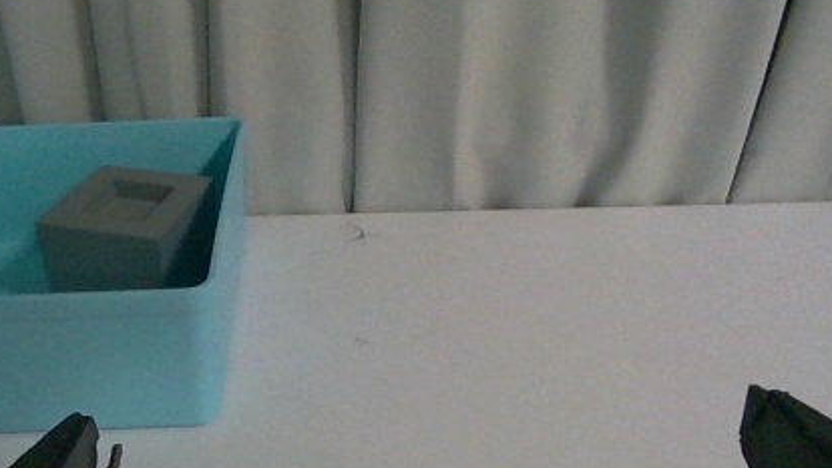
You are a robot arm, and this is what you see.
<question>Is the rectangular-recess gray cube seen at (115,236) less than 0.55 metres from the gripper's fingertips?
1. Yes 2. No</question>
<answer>1</answer>
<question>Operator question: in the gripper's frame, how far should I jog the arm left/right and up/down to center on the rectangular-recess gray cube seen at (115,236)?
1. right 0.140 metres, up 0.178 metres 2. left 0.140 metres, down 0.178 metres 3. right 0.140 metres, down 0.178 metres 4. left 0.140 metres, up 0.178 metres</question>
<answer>2</answer>
